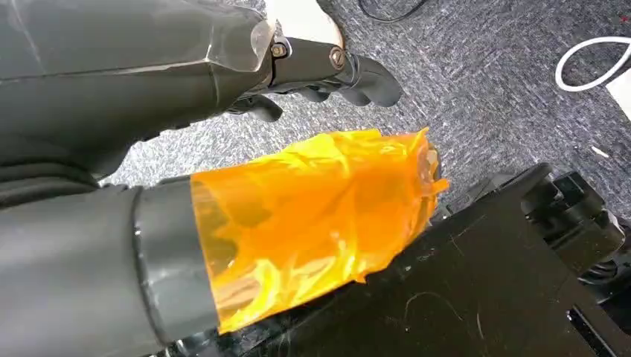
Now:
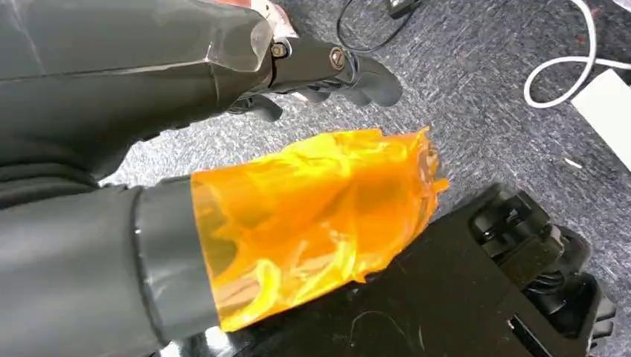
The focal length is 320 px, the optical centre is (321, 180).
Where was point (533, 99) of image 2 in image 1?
[564, 81]
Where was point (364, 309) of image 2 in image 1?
[418, 290]
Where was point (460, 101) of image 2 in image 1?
[484, 80]
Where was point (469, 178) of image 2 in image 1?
[486, 161]
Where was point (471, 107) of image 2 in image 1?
[496, 87]
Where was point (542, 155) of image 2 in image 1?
[567, 142]
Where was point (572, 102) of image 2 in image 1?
[607, 86]
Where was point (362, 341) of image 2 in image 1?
[418, 325]
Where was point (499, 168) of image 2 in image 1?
[520, 153]
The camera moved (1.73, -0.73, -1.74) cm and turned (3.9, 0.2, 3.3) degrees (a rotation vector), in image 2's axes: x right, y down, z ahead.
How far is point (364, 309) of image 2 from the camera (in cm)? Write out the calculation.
Same point in image 1: (418, 290)
Lens distortion: small
Corrected for the turn = (418, 290) rotated by (-3.9, -0.2, -3.3) degrees = (426, 309)
Disparity in x = 426 - 364 = 62 px
Pixels from centre = 426 - 321 = 105 px
Depth = (focal length * move right - pixels from centre * move ahead) / disparity = (320 * 1.73 - 105 * (-1.74)) / 62 = (553.6 - (-182.7)) / 62 = 736.3 / 62 = 11.9 cm
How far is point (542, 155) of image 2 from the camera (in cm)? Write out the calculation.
Same point in image 1: (567, 142)
Lens distortion: small
Corrected for the turn = (567, 142) rotated by (-3.9, -0.2, -3.3) degrees = (562, 150)
Disparity in x = 562 - 542 = 20 px
Pixels from centre = 562 - 321 = 241 px
Depth = (focal length * move right - pixels from centre * move ahead) / disparity = (320 * 1.73 - 241 * (-1.74)) / 20 = (553.6 - (-419.34)) / 20 = 972.94 / 20 = 48.6 cm
